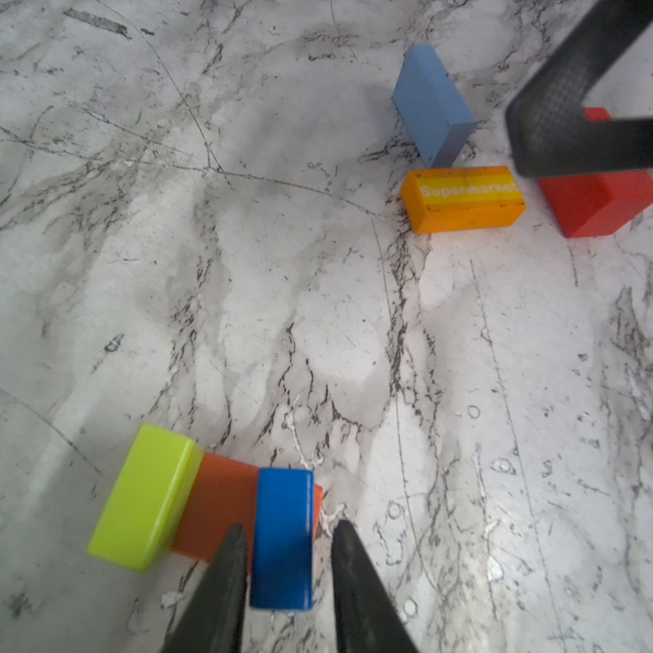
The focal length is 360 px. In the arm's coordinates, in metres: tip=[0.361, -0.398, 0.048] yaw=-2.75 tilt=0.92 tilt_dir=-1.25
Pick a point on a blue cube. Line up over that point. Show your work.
Blue cube: at (280, 577)
Spot straight below the gripper: (284, 546)
Offset right in the image ≈ -0.001 m
Offset up in the image ≈ -0.006 m
Image right, in the arm's axes = (cos(yaw), sin(yaw)) = (cos(-2.75), sin(-2.75)) = (-0.924, -0.382)
Image up, in the arm's axes = (-sin(yaw), cos(yaw)) = (0.382, -0.924)
Move = offset right · image right + offset up · image up = -0.001 · (-0.924, -0.382) + (-0.006) · (0.382, -0.924) = (-0.001, 0.006) m
Goal = tip + move = (0.361, -0.398) + (-0.001, 0.006) = (0.360, -0.392) m
Length of the move = √((-0.001)² + 0.006²) = 0.006 m
Lined up already (within 0.02 m)? 0.006 < 0.02, so yes
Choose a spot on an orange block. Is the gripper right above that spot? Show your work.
Orange block: at (451, 198)
Spot straight below the gripper: (284, 546)
Offset right in the image ≈ 0.087 m
Offset up in the image ≈ 0.142 m
Image right, in the arm's axes = (cos(yaw), sin(yaw)) = (cos(-2.75), sin(-2.75)) = (-0.924, -0.382)
Image up, in the arm's axes = (-sin(yaw), cos(yaw)) = (0.382, -0.924)
Move = offset right · image right + offset up · image up = 0.087 · (-0.924, -0.382) + 0.142 · (0.382, -0.924) = (-0.026, -0.164) m
Goal = tip + move = (0.361, -0.398) + (-0.026, -0.164) = (0.335, -0.562) m
Length of the move = √((-0.026)² + (-0.164)²) = 0.166 m
Lined up (within 0.02 m)? 0.166 ≥ 0.02, so no
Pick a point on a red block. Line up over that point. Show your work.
Red block: at (596, 202)
Spot straight below the gripper: (284, 546)
Offset right in the image ≈ 0.159 m
Offset up in the image ≈ 0.140 m
Image right, in the arm's axes = (cos(yaw), sin(yaw)) = (cos(-2.75), sin(-2.75)) = (-0.924, -0.382)
Image up, in the arm's axes = (-sin(yaw), cos(yaw)) = (0.382, -0.924)
Move = offset right · image right + offset up · image up = 0.159 · (-0.924, -0.382) + 0.140 · (0.382, -0.924) = (-0.093, -0.190) m
Goal = tip + move = (0.361, -0.398) + (-0.093, -0.190) = (0.268, -0.588) m
Length of the move = √((-0.093)² + (-0.190)²) = 0.212 m
Lined up already (within 0.02 m)? 0.212 ≥ 0.02, so no
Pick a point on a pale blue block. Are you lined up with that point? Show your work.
Pale blue block: at (436, 114)
Spot straight below the gripper: (284, 546)
Offset right in the image ≈ 0.083 m
Offset up in the image ≈ 0.188 m
Image right, in the arm's axes = (cos(yaw), sin(yaw)) = (cos(-2.75), sin(-2.75)) = (-0.924, -0.382)
Image up, in the arm's axes = (-sin(yaw), cos(yaw)) = (0.382, -0.924)
Move = offset right · image right + offset up · image up = 0.083 · (-0.924, -0.382) + 0.188 · (0.382, -0.924) = (-0.005, -0.205) m
Goal = tip + move = (0.361, -0.398) + (-0.005, -0.205) = (0.356, -0.603) m
Length of the move = √((-0.005)² + (-0.205)²) = 0.205 m
Lined up (within 0.02 m)? 0.205 ≥ 0.02, so no
